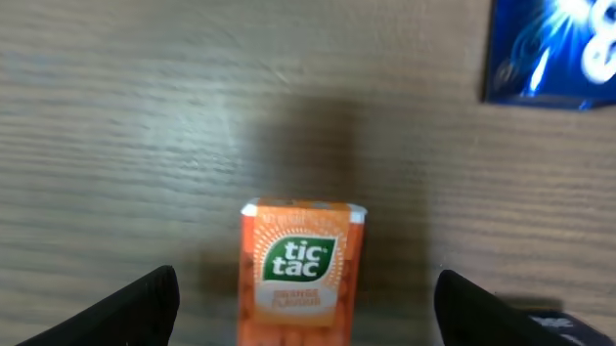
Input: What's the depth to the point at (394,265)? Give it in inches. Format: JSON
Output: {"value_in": 4.6}
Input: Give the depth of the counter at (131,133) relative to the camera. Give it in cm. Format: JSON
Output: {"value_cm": 10.4}
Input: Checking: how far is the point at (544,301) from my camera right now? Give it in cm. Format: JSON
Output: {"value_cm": 12.4}
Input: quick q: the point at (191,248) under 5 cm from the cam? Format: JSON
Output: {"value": false}
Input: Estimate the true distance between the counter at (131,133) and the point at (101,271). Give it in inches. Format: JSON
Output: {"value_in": 2.0}
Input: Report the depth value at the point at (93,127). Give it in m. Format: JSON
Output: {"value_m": 0.103}
